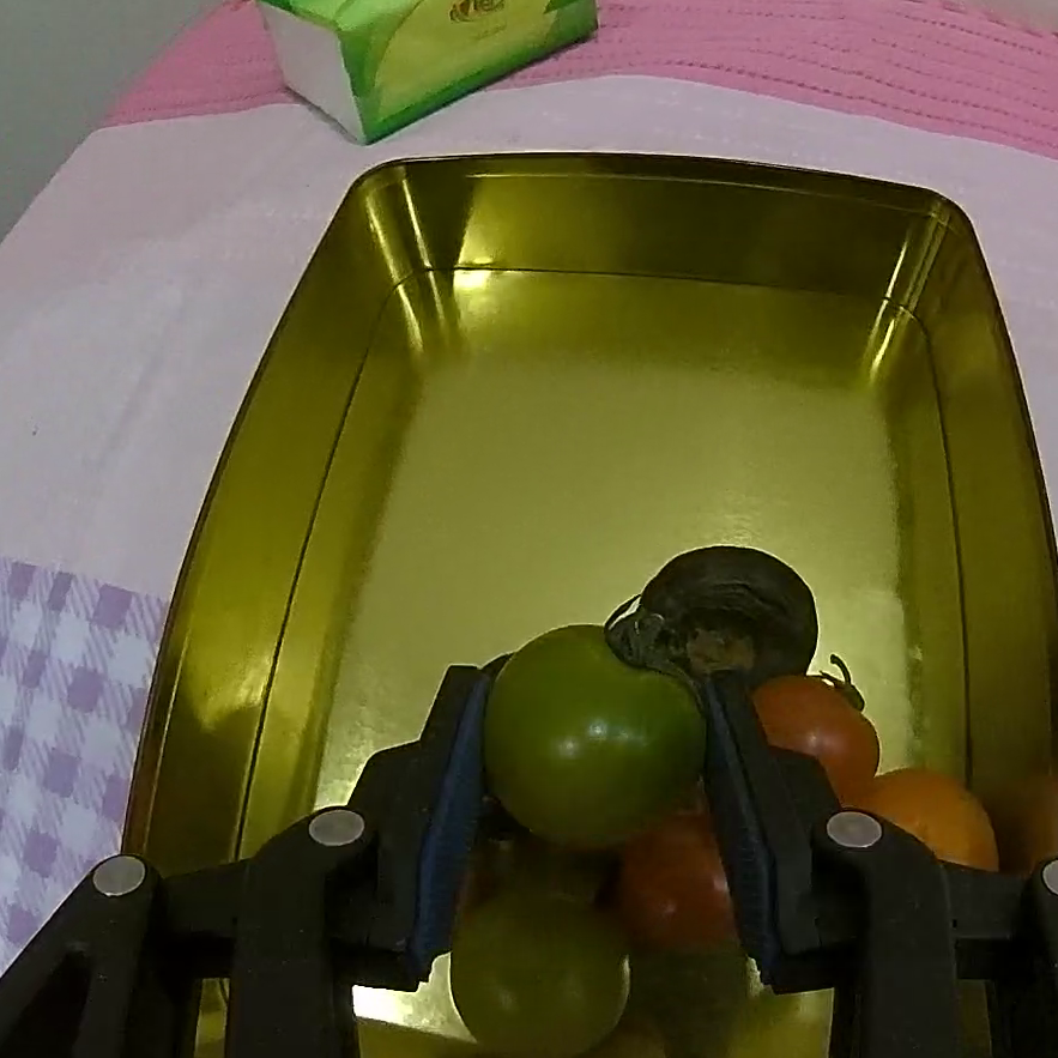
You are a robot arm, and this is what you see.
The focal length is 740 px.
Tracing a straight line with your finger from the green tomato located at 597,745 toward the orange fruit located at 930,805, do you move right or left?
=> right
If this photo were flipped left-to-right, would the green tomato located at 597,745 be to the left or right of the orange fruit located at 930,805?
=> right
Turn the image a quarter turn anticlockwise: which of the green tissue pack or the orange fruit located at 930,805 is then nearer the right-hand edge?
=> the orange fruit
